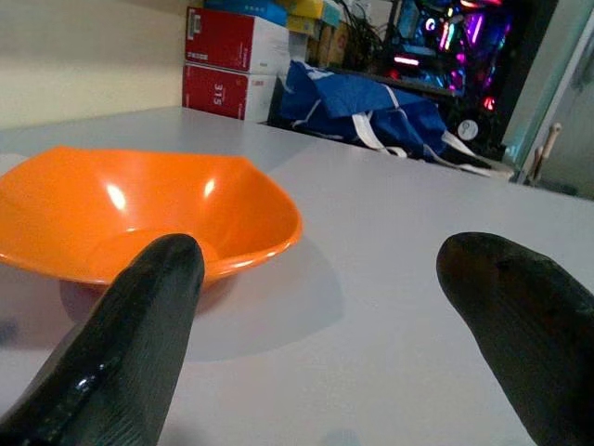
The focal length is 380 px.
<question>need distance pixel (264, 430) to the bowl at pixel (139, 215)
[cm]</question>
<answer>18.8 cm</answer>
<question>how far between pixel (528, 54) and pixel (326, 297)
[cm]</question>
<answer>106.9 cm</answer>
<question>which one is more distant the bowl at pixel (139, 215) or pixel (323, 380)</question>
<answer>the bowl at pixel (139, 215)</answer>
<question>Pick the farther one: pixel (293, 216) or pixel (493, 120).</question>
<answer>pixel (493, 120)</answer>
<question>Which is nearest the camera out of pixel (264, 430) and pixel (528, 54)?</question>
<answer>pixel (264, 430)</answer>
